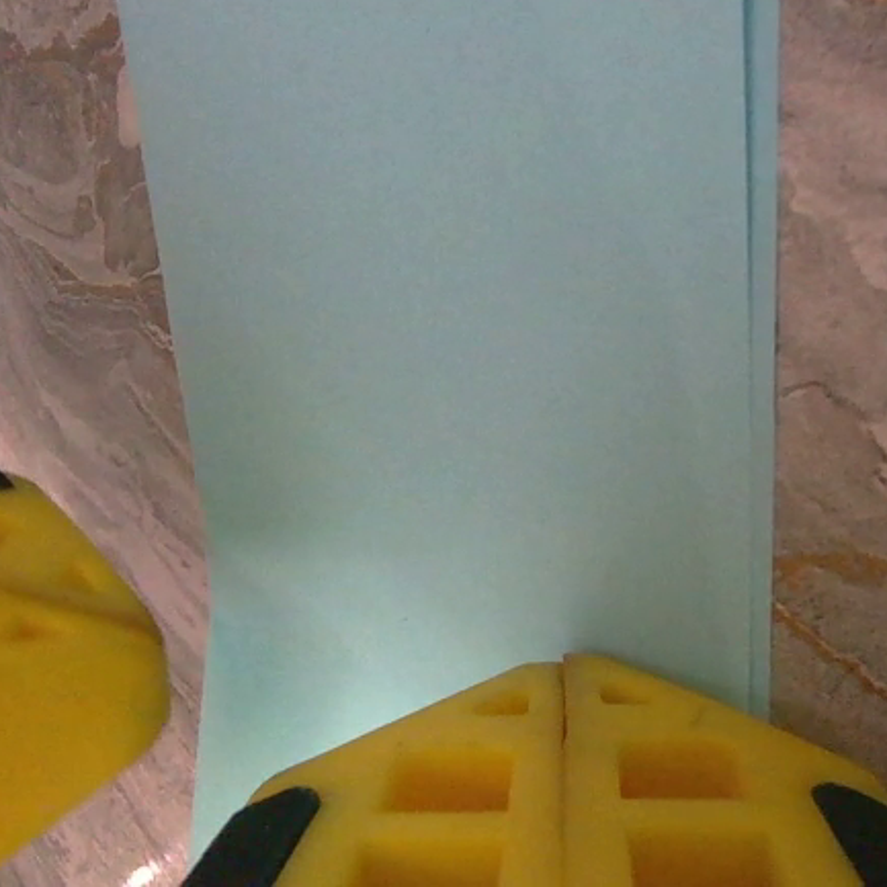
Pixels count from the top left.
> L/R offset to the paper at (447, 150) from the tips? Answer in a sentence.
Seen from the wrist camera, the paper at (447, 150) is offset from the fingertips by 1.3 cm to the left.
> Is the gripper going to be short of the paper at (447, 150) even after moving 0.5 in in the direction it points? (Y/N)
Y
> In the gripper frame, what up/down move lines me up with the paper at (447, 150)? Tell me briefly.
It's 5.9 cm up.
